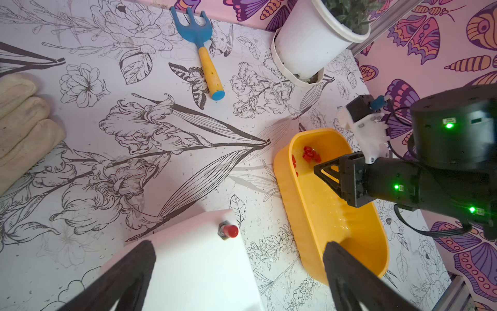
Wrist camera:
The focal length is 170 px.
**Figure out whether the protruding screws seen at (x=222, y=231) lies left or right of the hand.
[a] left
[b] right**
a

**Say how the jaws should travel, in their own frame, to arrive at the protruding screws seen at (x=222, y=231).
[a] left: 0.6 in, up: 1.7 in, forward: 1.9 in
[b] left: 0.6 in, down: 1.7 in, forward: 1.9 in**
b

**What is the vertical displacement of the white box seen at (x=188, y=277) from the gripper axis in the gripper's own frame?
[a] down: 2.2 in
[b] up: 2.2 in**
a

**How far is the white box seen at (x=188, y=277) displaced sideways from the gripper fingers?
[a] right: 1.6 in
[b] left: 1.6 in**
b

